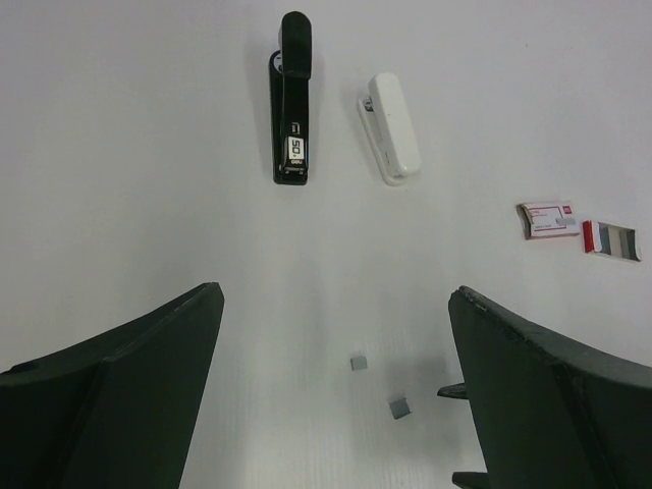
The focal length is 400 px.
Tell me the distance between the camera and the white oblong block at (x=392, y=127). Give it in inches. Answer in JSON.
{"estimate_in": 14.8}
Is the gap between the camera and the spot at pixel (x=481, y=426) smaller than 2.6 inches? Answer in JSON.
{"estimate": false}
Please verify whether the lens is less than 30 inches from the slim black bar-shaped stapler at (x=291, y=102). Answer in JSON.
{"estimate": true}
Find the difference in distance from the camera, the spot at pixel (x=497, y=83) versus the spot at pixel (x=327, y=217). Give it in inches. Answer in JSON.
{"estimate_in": 4.2}
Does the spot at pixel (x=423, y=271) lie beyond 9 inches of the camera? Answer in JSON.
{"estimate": true}
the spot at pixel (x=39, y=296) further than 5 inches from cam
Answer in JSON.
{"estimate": true}
